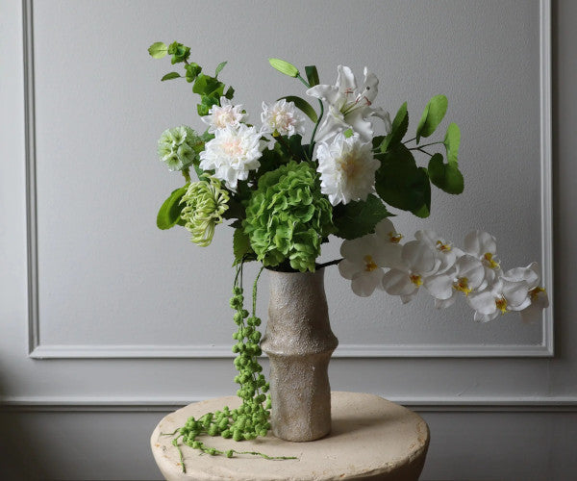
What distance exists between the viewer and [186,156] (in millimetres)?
1269

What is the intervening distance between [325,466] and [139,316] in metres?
0.87

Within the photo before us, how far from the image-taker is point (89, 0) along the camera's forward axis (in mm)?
1904

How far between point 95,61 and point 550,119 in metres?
1.23

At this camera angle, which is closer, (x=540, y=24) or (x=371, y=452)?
(x=371, y=452)

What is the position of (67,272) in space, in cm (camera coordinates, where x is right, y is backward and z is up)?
(-62, -196, -9)

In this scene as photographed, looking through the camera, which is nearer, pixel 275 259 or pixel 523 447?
pixel 275 259

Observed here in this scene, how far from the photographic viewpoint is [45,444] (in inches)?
78.8

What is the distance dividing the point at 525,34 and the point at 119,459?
1.62 metres

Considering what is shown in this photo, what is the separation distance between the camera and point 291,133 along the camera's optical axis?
124cm

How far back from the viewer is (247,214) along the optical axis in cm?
123

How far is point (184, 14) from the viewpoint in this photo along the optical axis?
74.2 inches

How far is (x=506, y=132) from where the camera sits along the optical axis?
1874mm

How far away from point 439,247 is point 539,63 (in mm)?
810

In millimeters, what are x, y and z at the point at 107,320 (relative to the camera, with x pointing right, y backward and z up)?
(-508, -1961, -225)

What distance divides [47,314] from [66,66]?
0.69 metres

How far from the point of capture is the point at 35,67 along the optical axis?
192 cm

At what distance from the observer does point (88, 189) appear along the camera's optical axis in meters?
1.94

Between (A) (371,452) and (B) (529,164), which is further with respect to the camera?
(B) (529,164)

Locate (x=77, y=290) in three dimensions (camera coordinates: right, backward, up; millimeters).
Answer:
(-592, -1961, -139)

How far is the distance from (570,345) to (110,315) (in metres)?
1.27
